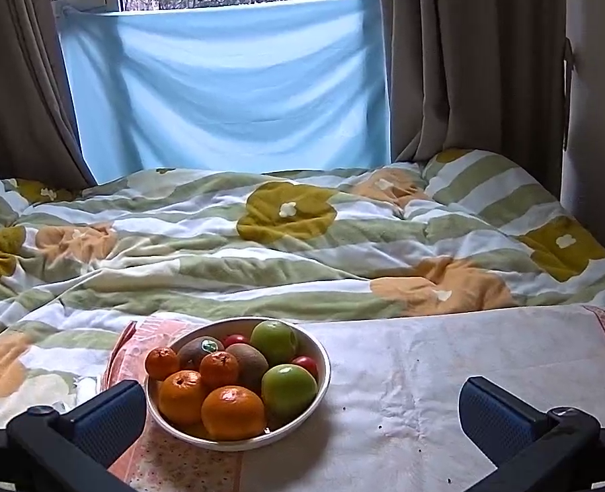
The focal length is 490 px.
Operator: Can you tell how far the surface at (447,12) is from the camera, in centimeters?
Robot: Approx. 126.6 centimeters
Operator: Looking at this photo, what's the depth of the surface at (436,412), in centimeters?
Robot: Approx. 47.3 centimeters
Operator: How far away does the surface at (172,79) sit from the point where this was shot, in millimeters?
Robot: Approx. 1652 millimeters
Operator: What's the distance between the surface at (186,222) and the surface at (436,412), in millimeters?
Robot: Approx. 955 millimeters
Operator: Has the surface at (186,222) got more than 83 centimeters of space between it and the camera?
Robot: Yep
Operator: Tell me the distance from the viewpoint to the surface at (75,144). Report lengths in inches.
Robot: Approx. 64.0 inches
